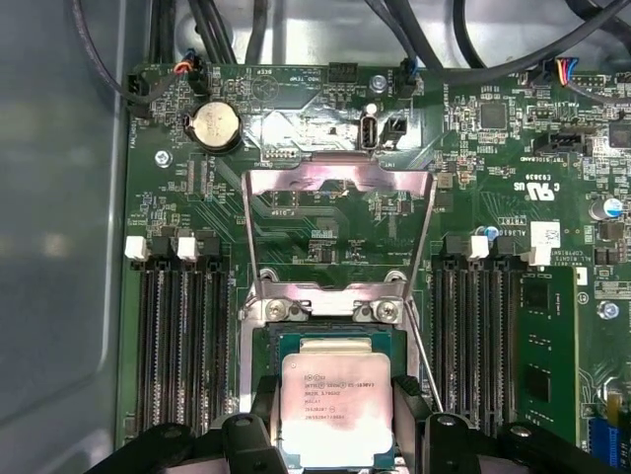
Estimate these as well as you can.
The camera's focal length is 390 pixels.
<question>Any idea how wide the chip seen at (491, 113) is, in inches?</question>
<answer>Roughly 0.5 inches.</answer>
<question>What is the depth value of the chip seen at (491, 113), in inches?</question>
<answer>It's roughly 6.9 inches from the lens.</answer>
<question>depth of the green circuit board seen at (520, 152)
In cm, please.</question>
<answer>17.3 centimetres from the camera.</answer>
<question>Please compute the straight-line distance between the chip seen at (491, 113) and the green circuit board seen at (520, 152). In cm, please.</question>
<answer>Approximately 2.2 centimetres.</answer>
